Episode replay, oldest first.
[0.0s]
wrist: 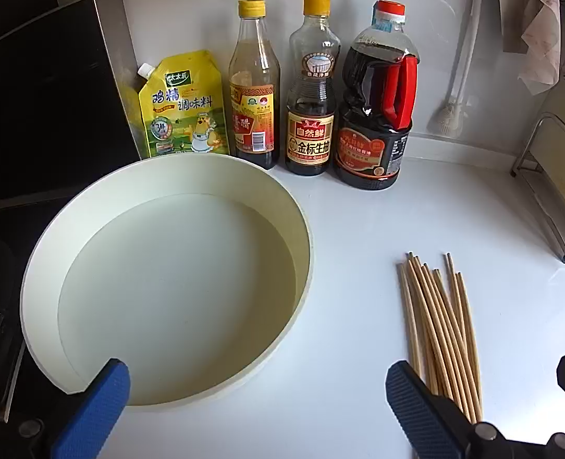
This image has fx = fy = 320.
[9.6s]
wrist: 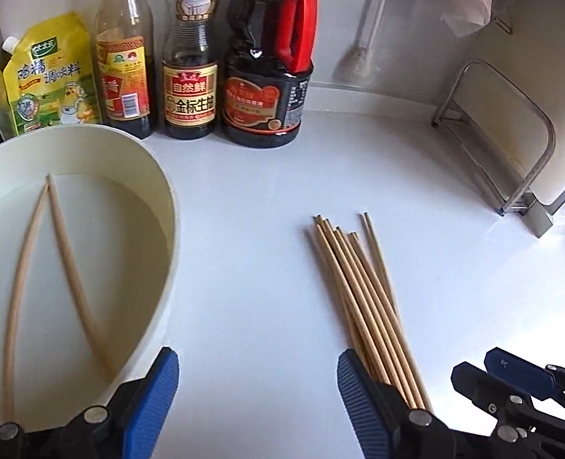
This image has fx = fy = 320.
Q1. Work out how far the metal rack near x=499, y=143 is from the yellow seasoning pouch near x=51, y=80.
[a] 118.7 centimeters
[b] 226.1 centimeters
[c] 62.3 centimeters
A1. c

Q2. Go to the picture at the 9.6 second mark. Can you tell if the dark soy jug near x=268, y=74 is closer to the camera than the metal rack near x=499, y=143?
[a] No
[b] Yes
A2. b

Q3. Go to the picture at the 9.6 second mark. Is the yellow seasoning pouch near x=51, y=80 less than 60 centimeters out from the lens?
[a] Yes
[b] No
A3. a

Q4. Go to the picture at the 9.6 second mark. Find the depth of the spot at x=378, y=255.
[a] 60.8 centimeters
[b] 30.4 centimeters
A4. b

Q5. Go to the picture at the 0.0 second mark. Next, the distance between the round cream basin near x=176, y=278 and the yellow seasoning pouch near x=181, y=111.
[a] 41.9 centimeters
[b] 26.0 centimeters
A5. b

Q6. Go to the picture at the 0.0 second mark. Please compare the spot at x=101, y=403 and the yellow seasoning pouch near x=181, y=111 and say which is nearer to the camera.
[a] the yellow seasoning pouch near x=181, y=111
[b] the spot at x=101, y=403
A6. b

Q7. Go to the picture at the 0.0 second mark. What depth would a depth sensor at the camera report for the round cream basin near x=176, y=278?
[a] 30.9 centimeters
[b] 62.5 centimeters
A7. a

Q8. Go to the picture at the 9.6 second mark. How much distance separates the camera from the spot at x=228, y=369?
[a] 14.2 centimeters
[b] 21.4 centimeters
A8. b

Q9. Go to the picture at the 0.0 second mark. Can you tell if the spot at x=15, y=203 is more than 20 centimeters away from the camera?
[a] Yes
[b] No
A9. a

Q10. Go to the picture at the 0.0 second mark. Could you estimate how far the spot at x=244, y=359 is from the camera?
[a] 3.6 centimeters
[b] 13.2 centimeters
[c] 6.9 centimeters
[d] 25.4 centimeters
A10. d

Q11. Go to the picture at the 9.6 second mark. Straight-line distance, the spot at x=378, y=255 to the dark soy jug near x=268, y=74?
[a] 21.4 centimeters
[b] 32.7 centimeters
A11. a

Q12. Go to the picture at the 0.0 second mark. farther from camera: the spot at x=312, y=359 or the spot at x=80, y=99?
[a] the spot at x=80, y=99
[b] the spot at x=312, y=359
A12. a

